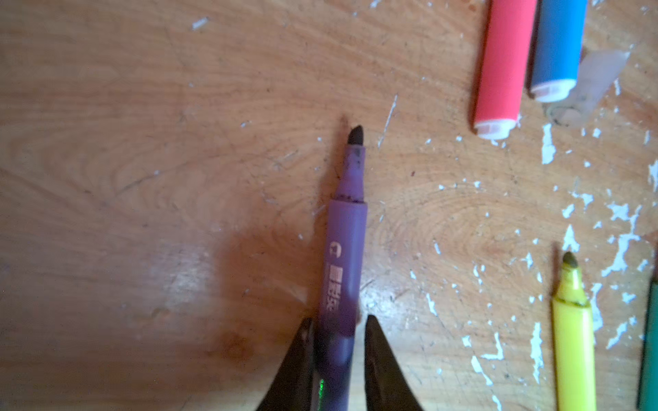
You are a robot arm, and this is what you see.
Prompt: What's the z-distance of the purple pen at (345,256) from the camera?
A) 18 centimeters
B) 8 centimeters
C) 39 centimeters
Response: B

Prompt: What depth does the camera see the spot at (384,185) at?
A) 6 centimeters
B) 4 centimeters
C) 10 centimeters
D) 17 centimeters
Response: C

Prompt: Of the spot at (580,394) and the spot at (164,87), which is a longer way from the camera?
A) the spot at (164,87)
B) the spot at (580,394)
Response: B

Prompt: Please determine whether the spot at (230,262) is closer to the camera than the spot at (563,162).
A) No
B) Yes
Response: B

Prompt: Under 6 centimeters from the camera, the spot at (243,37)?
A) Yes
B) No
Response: B

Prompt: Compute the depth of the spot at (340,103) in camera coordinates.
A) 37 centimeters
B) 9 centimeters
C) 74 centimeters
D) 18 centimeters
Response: B

